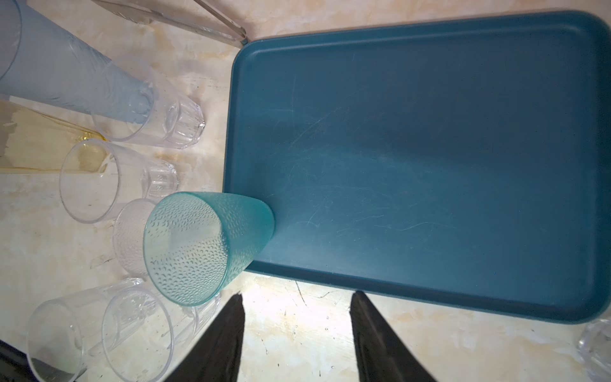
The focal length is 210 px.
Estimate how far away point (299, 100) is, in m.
0.266
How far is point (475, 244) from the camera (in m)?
0.218
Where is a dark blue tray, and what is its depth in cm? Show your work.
Position in the image: (418, 145)
Opposite edges: (417, 24), (417, 299)
Size in pixels = 299 − 24 = 275 px
Physical size ≈ 28.3 cm
Distance from the camera = focal length × physical size ÷ size in pixels = 210 × 28.3 ÷ 275 = 21.6 cm
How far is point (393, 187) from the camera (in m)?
0.238
